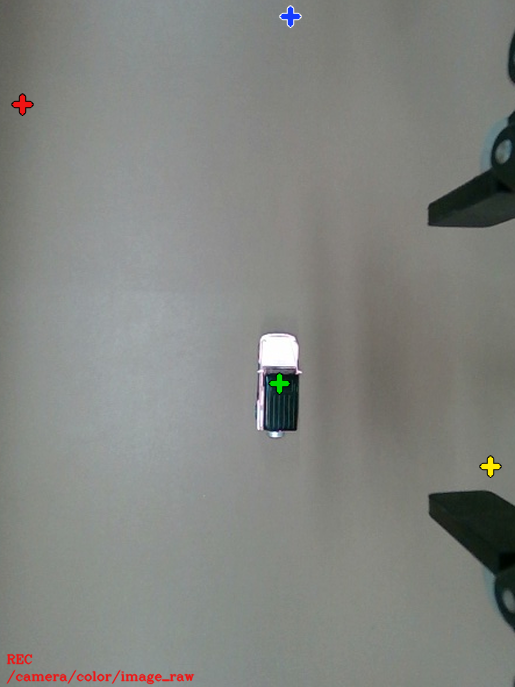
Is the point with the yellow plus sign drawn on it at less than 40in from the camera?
yep
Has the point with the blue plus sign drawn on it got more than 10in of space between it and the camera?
yep
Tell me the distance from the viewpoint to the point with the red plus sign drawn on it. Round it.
23in
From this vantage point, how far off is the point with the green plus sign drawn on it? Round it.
22in
